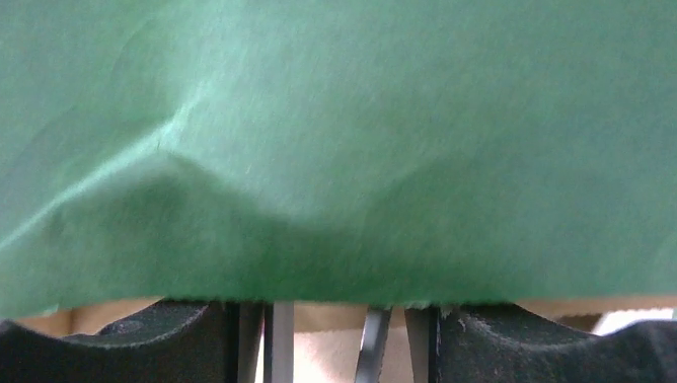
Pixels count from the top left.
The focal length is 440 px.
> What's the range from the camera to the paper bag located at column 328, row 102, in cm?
Roughly 10.2 cm
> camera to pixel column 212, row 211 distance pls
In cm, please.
Roughly 9.6 cm
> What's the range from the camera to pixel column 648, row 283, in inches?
Roughly 3.4 in
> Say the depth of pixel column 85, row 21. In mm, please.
Roughly 128 mm
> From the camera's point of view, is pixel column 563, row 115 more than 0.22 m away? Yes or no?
No
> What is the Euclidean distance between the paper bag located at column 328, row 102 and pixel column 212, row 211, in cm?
Roughly 3.6 cm
